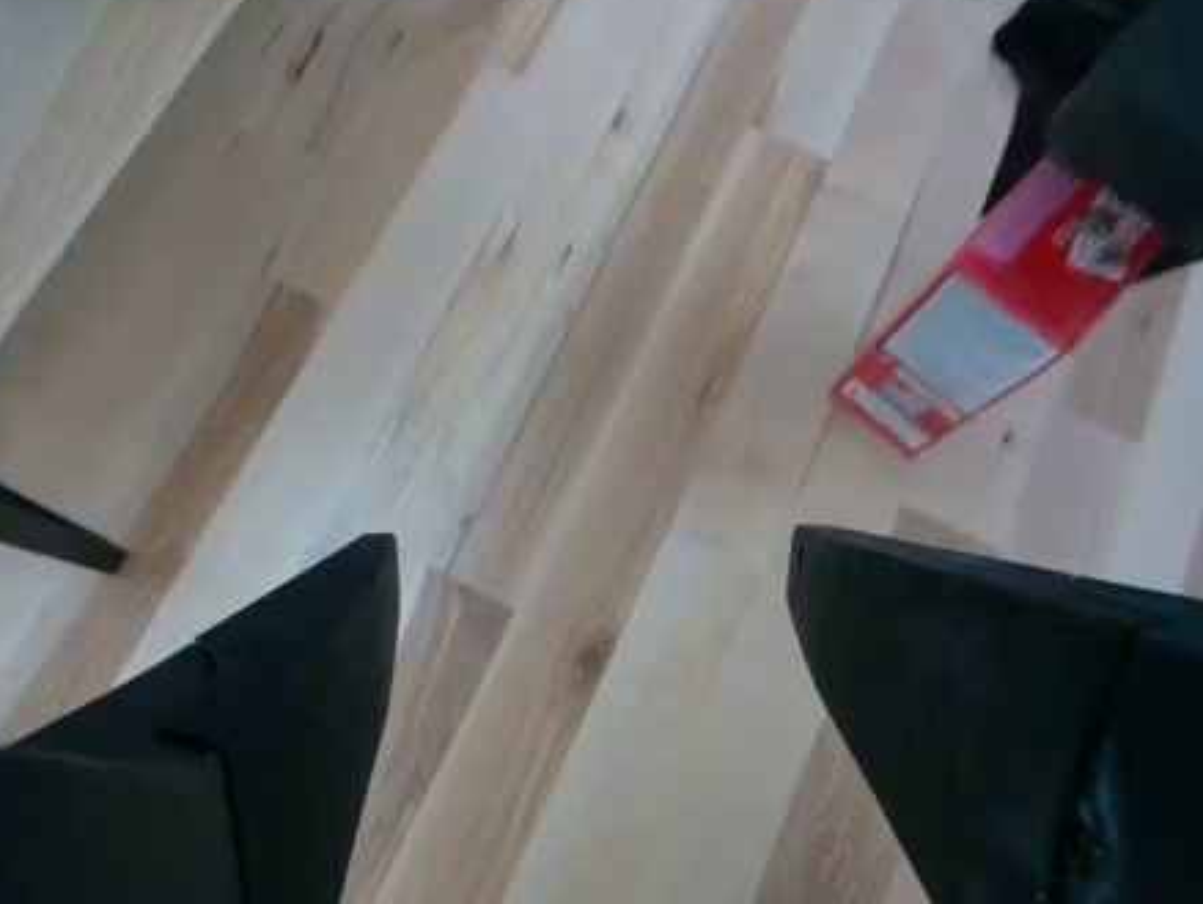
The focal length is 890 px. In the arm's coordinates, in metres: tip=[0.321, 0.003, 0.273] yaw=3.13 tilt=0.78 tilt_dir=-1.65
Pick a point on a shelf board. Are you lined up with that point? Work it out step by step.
Shelf board: at (53, 50)
Where the gripper would land if lowered straight down: (495, 750)
Gap right in the image ≈ -0.141 m
Gap up in the image ≈ 0.181 m
Image right, in the arm's axes = (cos(yaw), sin(yaw)) = (cos(3.13), sin(3.13)) = (-1.000, 0.012)
Image up, in the arm's axes = (-sin(yaw), cos(yaw)) = (-0.012, -1.000)
Move = gap right × image right + gap up × image up = -0.141 × (-1.000, 0.012) + 0.181 × (-0.012, -1.000) = (0.139, -0.183) m
Target = tip + move = (0.321, 0.003) + (0.139, -0.183) = (0.460, -0.180) m
Length of the move = √(0.139² + (-0.183)²) = 0.230 m
Lined up (within 0.02 m)? 0.230 ≥ 0.02, so no
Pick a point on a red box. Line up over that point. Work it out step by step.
Red box: at (1042, 270)
Where the gripper would land if lowered straight down: (495, 750)
Gap right in the image ≈ 0.156 m
Gap up in the image ≈ 0.123 m
Image right, in the arm's axes = (cos(yaw), sin(yaw)) = (cos(3.13), sin(3.13)) = (-1.000, 0.012)
Image up, in the arm's axes = (-sin(yaw), cos(yaw)) = (-0.012, -1.000)
Move = gap right × image right + gap up × image up = 0.156 × (-1.000, 0.012) + 0.123 × (-0.012, -1.000) = (-0.157, -0.121) m
Target = tip + move = (0.321, 0.003) + (-0.157, -0.121) = (0.164, -0.118) m
Length of the move = √((-0.157)² + (-0.121)²) = 0.198 m
Lined up to begin with (within 0.02 m)? 0.198 ≥ 0.02, so no
